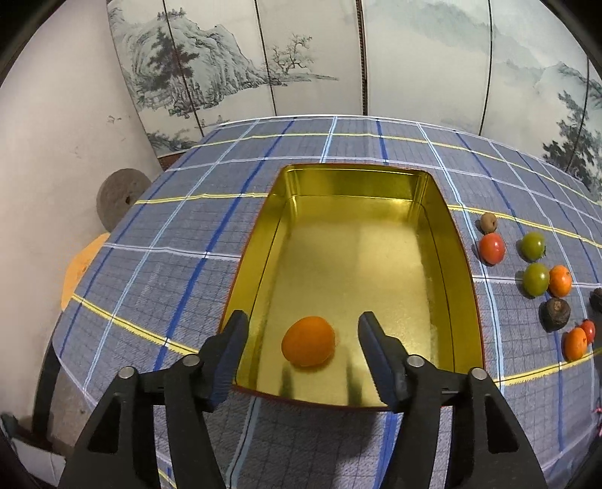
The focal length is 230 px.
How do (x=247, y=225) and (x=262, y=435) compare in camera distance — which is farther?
(x=247, y=225)

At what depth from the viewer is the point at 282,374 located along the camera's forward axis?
161 millimetres

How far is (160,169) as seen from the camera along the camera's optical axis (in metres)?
1.46

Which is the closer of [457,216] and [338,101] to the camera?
[457,216]

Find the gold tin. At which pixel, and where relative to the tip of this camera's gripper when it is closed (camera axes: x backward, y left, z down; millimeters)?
(446, 244), offset (-57, -137, -44)

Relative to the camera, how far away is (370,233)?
24.1 centimetres

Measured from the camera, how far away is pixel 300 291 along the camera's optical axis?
8.13 inches

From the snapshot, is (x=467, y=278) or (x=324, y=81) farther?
(x=324, y=81)

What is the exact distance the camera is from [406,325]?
0.17m

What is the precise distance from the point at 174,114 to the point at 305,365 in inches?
60.23

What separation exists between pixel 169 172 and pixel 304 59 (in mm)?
747

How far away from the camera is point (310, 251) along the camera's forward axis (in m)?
0.23

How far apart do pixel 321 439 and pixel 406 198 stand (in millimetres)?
272

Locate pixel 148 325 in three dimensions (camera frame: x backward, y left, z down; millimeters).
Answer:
(-198, 162, 75)

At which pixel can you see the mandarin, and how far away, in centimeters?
(309, 340), 14.7 centimeters

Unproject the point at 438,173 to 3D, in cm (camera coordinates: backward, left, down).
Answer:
(-30.5, -21.8, -12.8)

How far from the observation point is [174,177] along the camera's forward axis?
1.302ft

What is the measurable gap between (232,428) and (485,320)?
23.7 centimetres

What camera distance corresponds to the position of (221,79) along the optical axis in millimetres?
889
